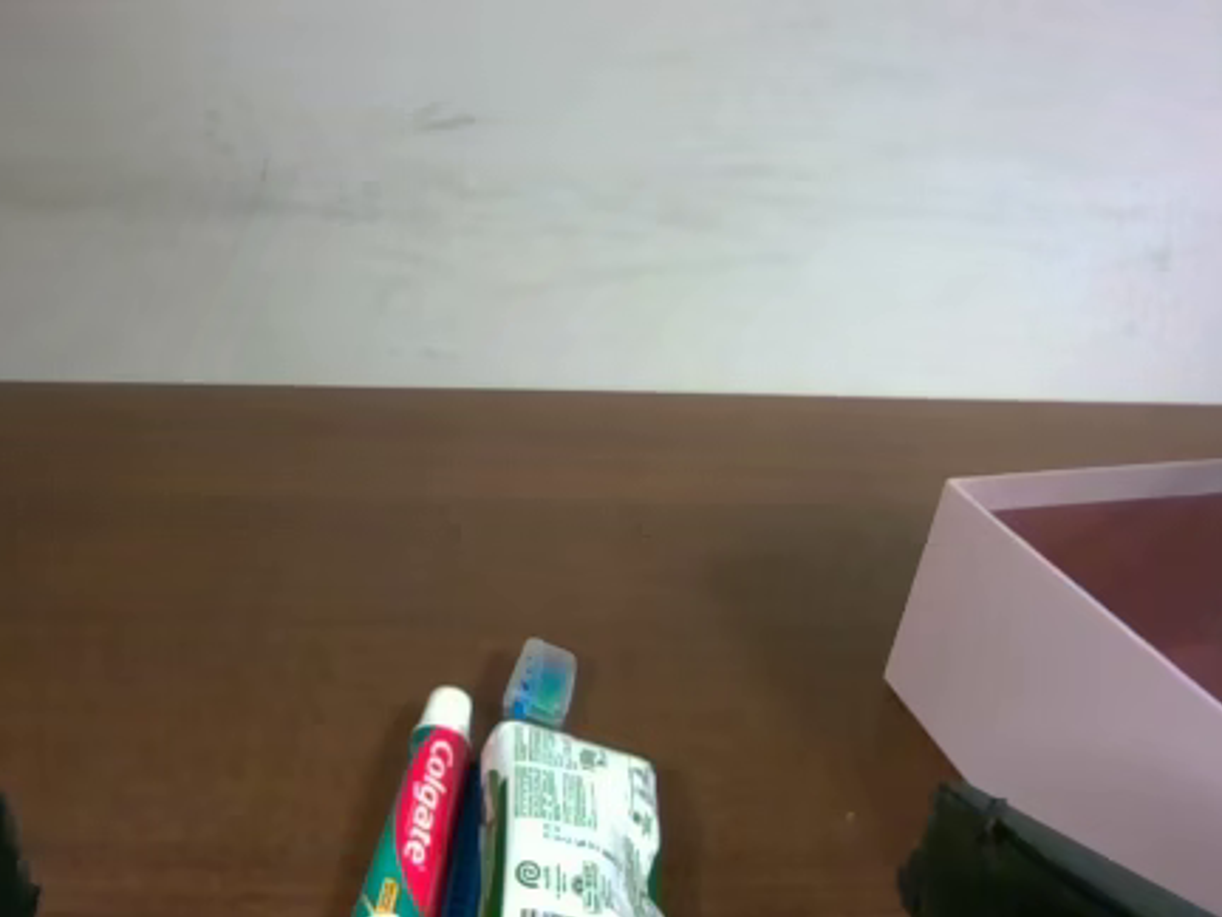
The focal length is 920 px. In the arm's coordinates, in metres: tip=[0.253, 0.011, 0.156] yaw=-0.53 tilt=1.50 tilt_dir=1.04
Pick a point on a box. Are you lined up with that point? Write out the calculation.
Box: at (1087, 694)
Spot straight below the gripper: below the image
Offset right in the image: about 0.174 m
Offset up in the image: about 0.131 m
Image right, in the arm's axes = (cos(yaw), sin(yaw)) = (cos(-0.53), sin(-0.53)) = (0.863, -0.506)
Image up, in the arm's axes = (-sin(yaw), cos(yaw)) = (0.506, 0.863)
Move = offset right * image right + offset up * image up = 0.174 * (0.863, -0.506) + 0.131 * (0.506, 0.863) = (0.216, 0.025) m
Goal = tip + move = (0.253, 0.011) + (0.216, 0.025) = (0.469, 0.036) m
Distance to move = sqrt(0.216^2 + 0.025^2) = 0.217 m
Lined up (within 0.02 m)? 0.217 >= 0.02, so no
